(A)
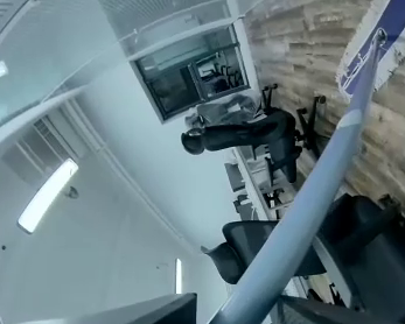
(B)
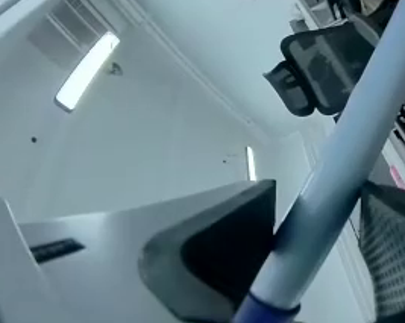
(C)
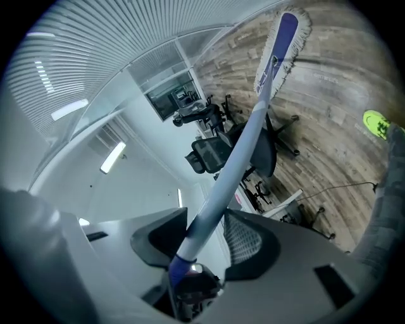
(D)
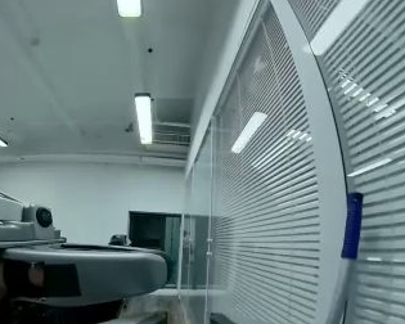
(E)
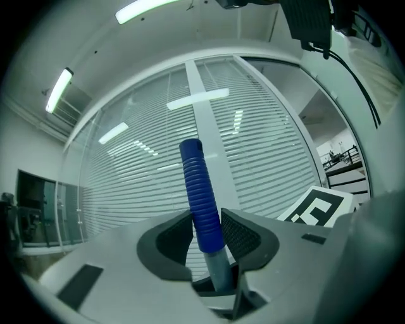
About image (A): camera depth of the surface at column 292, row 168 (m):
1.39
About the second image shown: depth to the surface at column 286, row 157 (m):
5.58
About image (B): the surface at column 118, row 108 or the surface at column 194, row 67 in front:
surface at column 118, row 108
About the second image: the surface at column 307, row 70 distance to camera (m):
0.96
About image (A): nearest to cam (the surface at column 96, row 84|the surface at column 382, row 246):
surface at column 382, row 246
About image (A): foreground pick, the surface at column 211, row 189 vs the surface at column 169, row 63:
surface at column 169, row 63
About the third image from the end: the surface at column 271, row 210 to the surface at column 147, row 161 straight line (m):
4.82
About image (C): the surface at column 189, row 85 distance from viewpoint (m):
3.09
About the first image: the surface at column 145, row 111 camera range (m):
3.36
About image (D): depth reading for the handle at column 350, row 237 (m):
0.31
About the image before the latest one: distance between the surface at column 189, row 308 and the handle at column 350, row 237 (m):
2.55
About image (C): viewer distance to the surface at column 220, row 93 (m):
1.92
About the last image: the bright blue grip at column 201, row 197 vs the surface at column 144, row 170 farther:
surface at column 144, row 170
